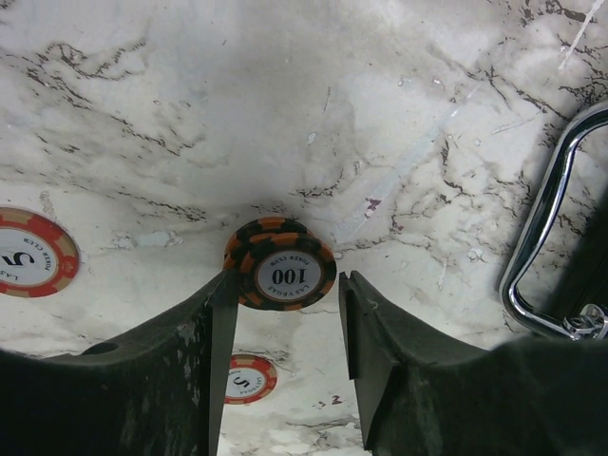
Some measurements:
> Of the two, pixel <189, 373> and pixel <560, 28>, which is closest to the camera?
Measured from the camera, the closer of pixel <189, 373> and pixel <560, 28> is pixel <189, 373>.
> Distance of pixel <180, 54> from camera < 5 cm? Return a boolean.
False
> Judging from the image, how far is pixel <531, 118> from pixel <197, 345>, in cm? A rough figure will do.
The Euclidean distance from pixel <531, 118> to pixel <197, 345> measures 14 cm.
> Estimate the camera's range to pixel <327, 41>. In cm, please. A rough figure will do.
From the viewpoint of this photo, pixel <327, 41> is 12 cm away.
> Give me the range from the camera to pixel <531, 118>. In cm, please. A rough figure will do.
Relative to the camera, pixel <531, 118> sits at a depth of 14 cm.
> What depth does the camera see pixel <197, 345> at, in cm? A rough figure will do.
Relative to the camera, pixel <197, 345> sits at a depth of 9 cm.
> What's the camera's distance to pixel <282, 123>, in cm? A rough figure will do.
The camera sees pixel <282, 123> at a depth of 13 cm.
